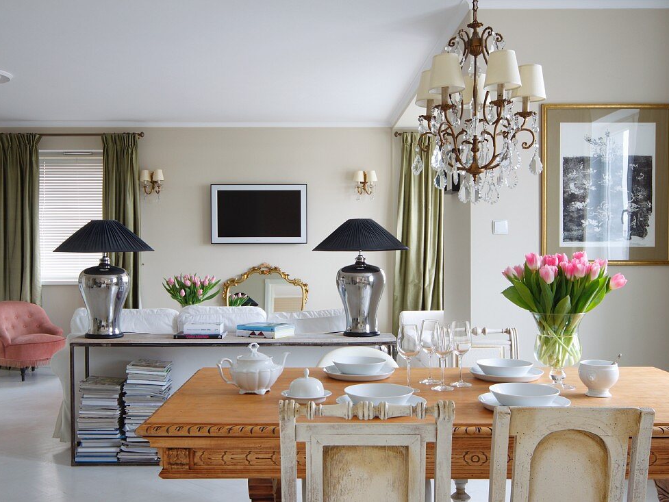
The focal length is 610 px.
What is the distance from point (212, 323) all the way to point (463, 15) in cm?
241

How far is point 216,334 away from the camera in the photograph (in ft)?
11.4

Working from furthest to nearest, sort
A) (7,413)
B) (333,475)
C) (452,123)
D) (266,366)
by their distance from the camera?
(7,413)
(452,123)
(266,366)
(333,475)

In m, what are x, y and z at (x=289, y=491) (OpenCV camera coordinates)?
(-0.09, 0.49, 1.26)

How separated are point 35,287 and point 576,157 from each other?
5.82m

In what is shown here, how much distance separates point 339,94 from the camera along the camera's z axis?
19.2 feet

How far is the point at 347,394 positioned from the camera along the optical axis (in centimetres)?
187

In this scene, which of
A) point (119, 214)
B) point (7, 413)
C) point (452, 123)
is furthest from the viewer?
point (119, 214)

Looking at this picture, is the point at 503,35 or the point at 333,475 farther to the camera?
the point at 503,35

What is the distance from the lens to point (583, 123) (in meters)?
3.77

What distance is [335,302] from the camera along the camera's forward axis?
23.5 feet

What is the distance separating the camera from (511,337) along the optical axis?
2.94 meters

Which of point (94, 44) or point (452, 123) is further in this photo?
point (94, 44)

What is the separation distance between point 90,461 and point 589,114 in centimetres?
363

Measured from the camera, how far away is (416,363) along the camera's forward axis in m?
4.23

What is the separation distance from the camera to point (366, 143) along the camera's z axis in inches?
283

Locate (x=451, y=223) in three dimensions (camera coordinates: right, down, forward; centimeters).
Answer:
(85, -20, 445)

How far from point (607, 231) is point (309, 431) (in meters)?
3.12

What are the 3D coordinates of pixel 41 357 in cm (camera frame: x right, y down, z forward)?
(-294, 106, 606)

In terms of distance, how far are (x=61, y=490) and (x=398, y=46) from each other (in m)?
3.57

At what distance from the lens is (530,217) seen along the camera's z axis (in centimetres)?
380

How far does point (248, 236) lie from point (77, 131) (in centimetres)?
231

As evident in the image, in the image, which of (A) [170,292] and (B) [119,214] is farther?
(B) [119,214]
